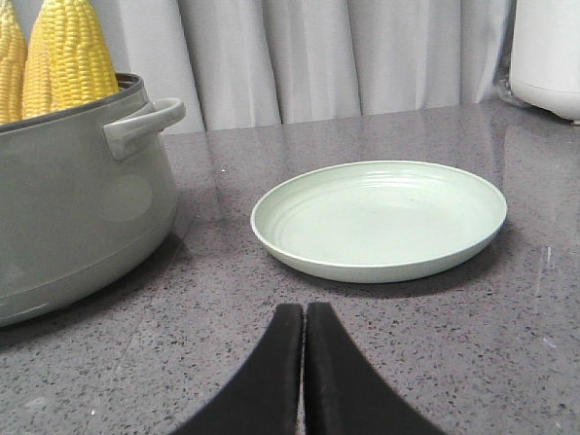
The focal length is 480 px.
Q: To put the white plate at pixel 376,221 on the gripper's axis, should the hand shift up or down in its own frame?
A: Down
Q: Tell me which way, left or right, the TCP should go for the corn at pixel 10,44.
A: Left
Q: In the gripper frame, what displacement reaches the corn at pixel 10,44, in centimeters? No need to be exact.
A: Left by 25 centimeters, then up by 6 centimeters, then forward by 35 centimeters
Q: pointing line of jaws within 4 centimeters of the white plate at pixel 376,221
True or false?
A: False
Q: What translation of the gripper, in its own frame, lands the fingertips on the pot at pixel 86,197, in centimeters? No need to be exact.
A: Left by 14 centimeters, then down by 3 centimeters, then forward by 19 centimeters
